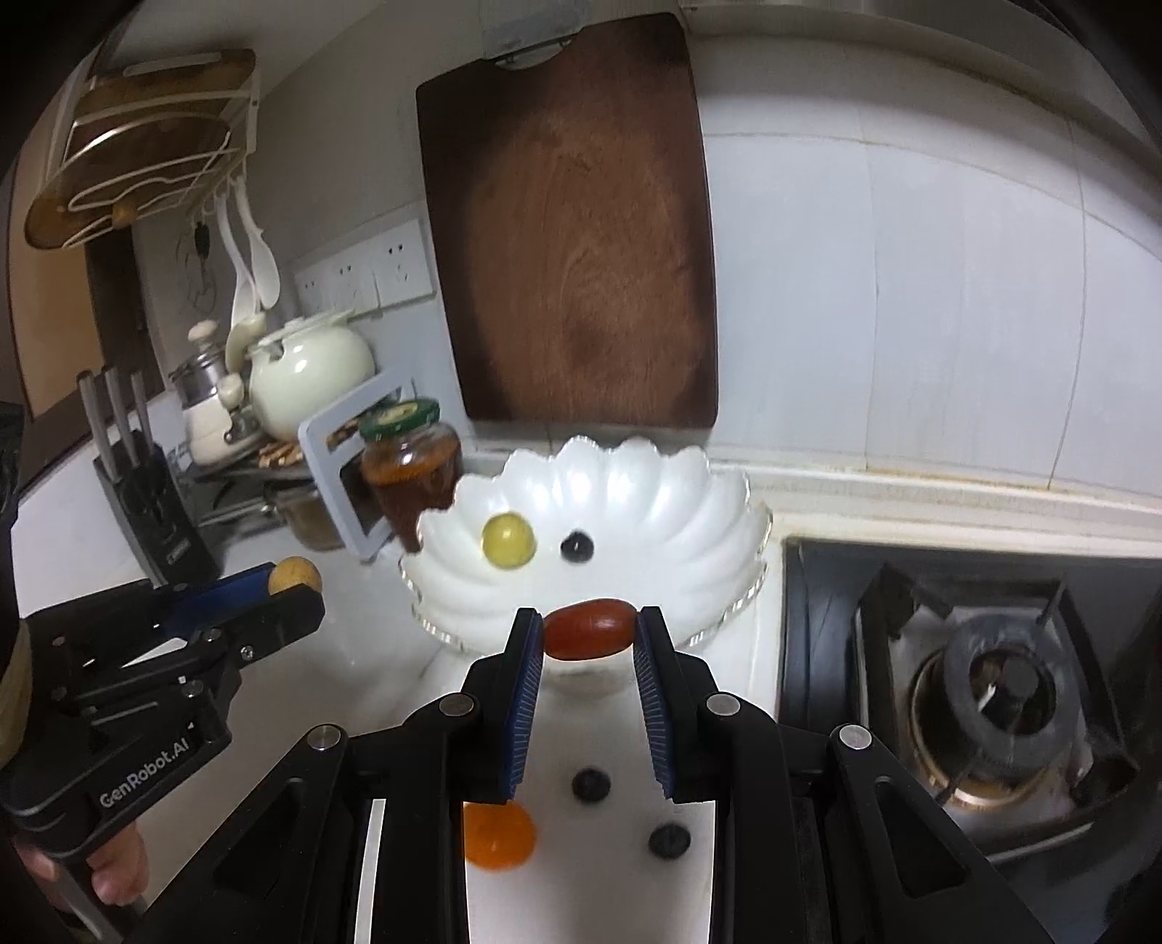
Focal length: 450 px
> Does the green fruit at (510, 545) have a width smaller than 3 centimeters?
no
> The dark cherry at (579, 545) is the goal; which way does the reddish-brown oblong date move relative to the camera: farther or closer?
farther
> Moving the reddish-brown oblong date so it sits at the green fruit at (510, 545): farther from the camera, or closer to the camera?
farther
